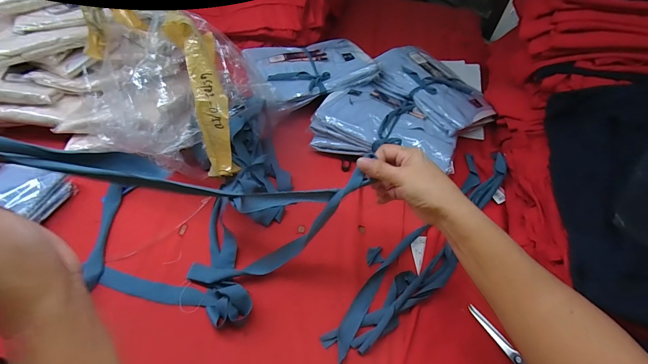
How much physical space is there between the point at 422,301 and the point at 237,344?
258mm

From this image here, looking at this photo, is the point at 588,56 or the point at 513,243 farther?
the point at 588,56

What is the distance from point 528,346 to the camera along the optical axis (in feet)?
0.96

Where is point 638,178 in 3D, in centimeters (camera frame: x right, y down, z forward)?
(45.3, -0.6, 44.8)

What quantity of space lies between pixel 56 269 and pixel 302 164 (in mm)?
437

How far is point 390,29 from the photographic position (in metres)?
0.94

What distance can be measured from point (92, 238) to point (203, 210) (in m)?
0.16

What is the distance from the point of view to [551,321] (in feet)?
0.91

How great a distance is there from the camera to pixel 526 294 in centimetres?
28.7

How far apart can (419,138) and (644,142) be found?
320mm

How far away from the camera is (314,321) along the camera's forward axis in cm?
42.8

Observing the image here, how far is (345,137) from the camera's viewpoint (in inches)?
22.18

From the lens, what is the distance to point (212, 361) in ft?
1.31

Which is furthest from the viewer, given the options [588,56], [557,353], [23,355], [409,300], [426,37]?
[426,37]

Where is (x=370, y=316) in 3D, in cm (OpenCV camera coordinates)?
(6.4, 18.5, 43.0)

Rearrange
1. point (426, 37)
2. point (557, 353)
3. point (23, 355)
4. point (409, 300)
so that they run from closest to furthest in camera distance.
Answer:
point (23, 355), point (557, 353), point (409, 300), point (426, 37)

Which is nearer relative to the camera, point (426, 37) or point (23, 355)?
point (23, 355)

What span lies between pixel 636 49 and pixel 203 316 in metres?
0.79

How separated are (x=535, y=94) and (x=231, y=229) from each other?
61.1cm

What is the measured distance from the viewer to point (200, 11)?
0.75 metres

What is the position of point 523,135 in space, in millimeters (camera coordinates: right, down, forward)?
(369, -86, 576)

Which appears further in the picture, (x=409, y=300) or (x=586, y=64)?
(x=586, y=64)

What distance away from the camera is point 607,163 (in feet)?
1.52
